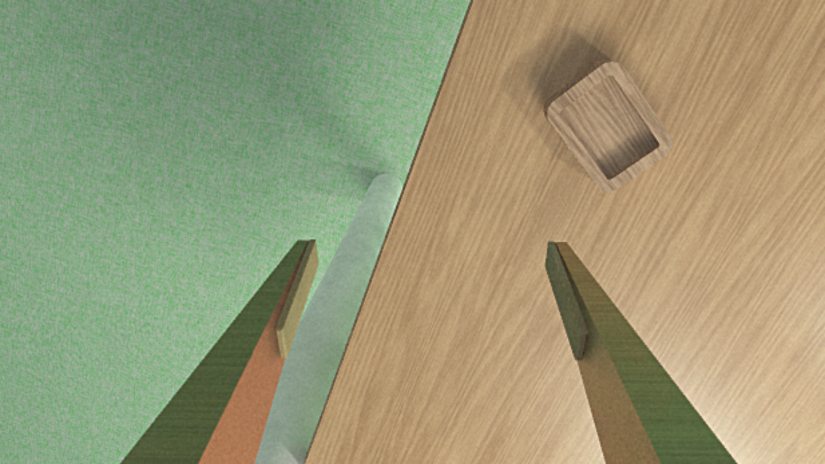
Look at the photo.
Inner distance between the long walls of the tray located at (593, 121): 44 mm
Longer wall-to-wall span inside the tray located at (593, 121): 65 mm
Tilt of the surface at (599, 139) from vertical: 90°
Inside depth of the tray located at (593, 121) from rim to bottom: 8 mm
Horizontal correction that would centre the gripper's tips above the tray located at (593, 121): 117 mm
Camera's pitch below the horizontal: 66°
